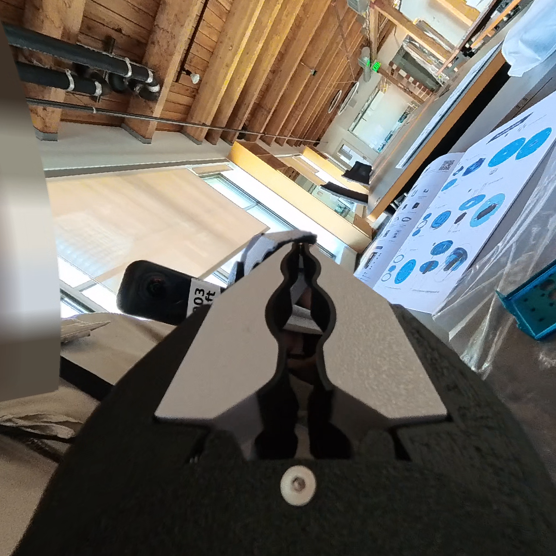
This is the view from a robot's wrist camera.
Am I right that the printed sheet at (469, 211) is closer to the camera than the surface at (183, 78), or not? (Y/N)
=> Y
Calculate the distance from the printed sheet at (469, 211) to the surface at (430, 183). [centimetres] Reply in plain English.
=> Just about 19 cm.
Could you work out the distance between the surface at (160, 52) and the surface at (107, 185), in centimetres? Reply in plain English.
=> Around 162 cm, point to point.
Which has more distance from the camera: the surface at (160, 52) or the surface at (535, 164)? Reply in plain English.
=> My answer is the surface at (160, 52).
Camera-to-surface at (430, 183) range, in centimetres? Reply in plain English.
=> About 49 cm from the camera.
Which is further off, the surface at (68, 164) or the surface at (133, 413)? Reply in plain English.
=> Probably the surface at (68, 164).
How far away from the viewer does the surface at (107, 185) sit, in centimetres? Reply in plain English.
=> I'd estimate 288 cm.
